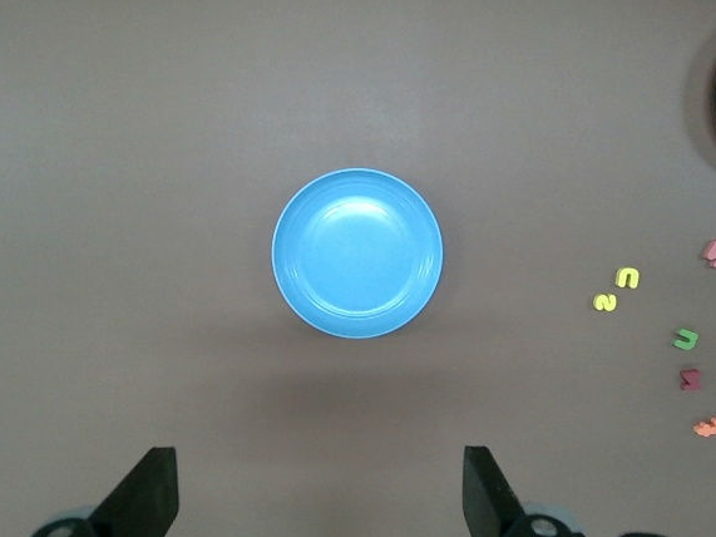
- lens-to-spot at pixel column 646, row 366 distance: 61 cm
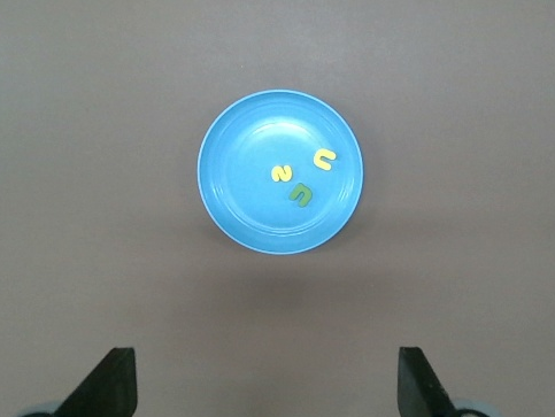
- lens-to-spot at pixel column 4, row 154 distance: 57 cm
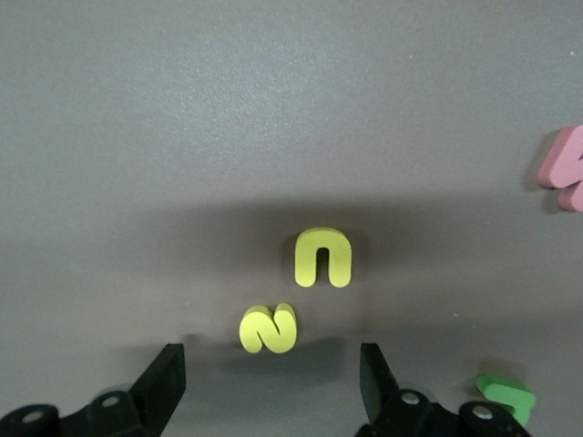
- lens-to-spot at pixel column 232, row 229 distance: 15 cm
